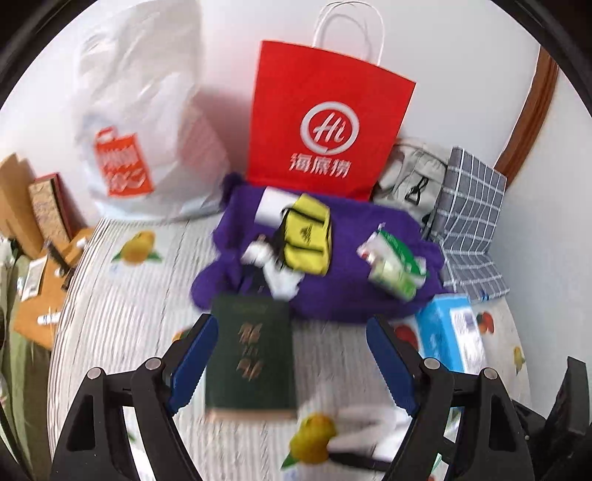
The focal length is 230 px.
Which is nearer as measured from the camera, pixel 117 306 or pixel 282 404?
pixel 282 404

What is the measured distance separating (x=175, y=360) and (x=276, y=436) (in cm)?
18.9

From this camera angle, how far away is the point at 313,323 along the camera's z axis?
277 mm

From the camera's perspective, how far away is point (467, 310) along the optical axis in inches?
10.22

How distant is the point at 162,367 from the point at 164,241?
28.1 cm

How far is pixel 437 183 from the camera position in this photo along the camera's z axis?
363 millimetres

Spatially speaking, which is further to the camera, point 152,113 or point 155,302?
point 155,302

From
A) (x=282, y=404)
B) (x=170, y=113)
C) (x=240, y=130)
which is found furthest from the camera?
(x=240, y=130)

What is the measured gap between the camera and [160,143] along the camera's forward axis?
19.8 cm

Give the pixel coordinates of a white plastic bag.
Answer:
(137, 130)

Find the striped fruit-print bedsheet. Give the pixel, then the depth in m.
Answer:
[122,315], 0.225 m

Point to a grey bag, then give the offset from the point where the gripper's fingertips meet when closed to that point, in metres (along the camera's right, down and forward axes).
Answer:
[411, 174], offset (0.230, -0.195, 0.247)

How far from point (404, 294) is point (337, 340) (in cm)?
12.0

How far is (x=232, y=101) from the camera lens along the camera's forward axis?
333 mm

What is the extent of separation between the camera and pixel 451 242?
0.400 meters

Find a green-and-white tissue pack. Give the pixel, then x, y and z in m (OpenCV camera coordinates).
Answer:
[396, 266], at (0.152, 0.014, 0.308)

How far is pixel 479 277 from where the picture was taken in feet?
1.212

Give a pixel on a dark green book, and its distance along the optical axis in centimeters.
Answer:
(252, 355), 18.0 centimeters

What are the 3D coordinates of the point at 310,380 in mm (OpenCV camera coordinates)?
(20, 140, 233)

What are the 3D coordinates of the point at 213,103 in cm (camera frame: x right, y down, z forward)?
(-14.5, -28.3, 33.2)

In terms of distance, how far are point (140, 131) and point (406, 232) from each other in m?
0.442

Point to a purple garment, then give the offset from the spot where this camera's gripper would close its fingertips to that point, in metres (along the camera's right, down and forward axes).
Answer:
(333, 296), offset (0.055, 0.018, 0.169)

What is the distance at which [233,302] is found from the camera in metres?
0.207
